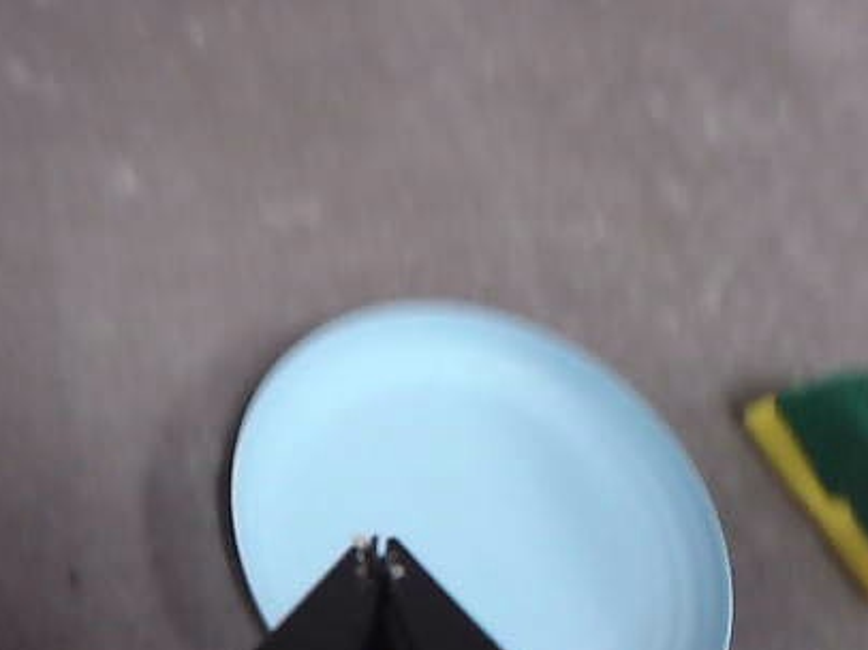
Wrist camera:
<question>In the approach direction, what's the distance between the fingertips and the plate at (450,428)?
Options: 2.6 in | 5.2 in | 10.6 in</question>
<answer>10.6 in</answer>
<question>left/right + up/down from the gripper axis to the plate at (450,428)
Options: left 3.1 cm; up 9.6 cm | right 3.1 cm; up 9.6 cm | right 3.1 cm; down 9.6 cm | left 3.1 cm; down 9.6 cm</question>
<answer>right 3.1 cm; down 9.6 cm</answer>
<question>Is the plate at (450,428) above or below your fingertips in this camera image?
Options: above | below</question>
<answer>above</answer>
